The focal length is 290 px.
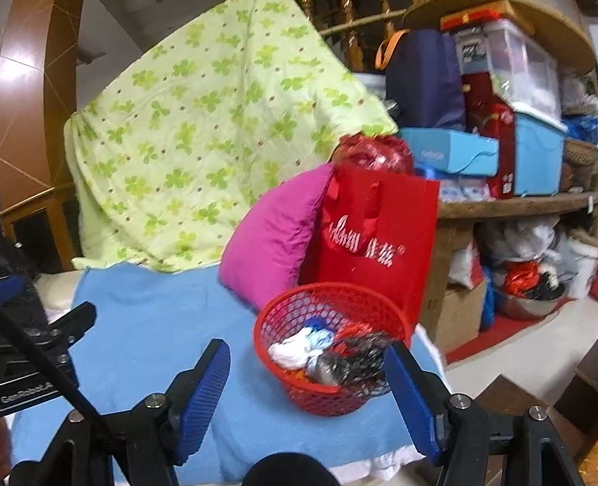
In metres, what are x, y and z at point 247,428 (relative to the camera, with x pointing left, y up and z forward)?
(0.084, -0.293, 0.381)

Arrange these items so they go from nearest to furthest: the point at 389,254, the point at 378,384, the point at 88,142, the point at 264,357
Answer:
the point at 378,384, the point at 264,357, the point at 389,254, the point at 88,142

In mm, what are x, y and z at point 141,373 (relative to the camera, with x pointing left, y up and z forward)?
(338, -268, 494)

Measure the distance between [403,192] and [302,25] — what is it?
1.05m

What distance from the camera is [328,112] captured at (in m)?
0.81

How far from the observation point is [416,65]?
67.6 centimetres

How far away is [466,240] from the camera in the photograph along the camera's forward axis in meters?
0.78

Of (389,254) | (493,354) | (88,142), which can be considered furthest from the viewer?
(88,142)

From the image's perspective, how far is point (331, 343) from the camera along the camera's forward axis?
0.40 m

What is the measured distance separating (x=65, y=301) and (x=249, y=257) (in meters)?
0.77

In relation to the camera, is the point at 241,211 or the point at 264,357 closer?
the point at 264,357

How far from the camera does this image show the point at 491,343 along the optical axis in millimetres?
977

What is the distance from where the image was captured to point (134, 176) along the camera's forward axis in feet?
3.67

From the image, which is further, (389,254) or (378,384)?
(389,254)

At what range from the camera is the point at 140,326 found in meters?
0.67

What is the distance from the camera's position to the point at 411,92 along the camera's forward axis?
0.73 m

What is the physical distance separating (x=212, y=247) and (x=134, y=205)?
0.41 metres

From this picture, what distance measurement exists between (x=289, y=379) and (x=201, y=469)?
20.5cm

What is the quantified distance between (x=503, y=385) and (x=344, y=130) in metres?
0.85

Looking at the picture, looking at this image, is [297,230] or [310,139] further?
[310,139]

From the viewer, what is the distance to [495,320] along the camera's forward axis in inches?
43.34

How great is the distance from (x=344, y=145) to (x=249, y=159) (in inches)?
19.80

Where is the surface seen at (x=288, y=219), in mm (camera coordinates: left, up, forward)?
(22, 52, 643)
